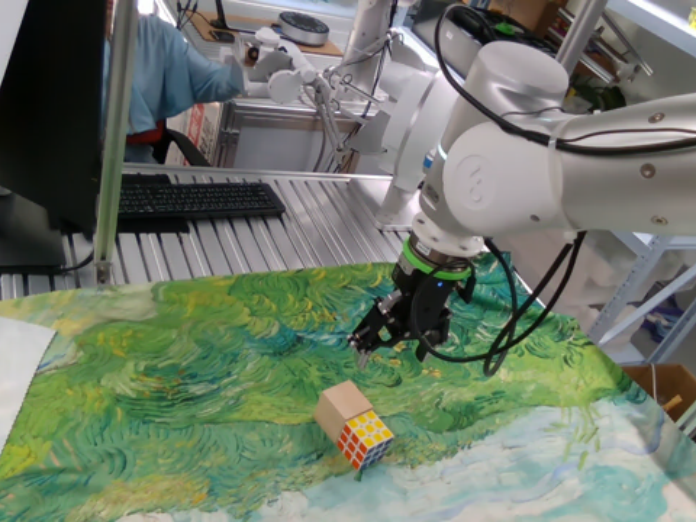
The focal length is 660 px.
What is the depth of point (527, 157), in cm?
51.4
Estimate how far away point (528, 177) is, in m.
0.515
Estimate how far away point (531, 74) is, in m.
0.627
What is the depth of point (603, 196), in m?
0.472
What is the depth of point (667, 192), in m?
0.436
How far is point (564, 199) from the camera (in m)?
0.497
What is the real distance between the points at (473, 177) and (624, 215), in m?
0.129
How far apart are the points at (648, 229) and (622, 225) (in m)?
0.018
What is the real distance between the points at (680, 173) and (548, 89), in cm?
22.2
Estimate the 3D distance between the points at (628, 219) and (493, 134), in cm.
12.9
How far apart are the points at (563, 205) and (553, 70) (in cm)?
19.4
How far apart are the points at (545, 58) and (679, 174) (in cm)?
24.4
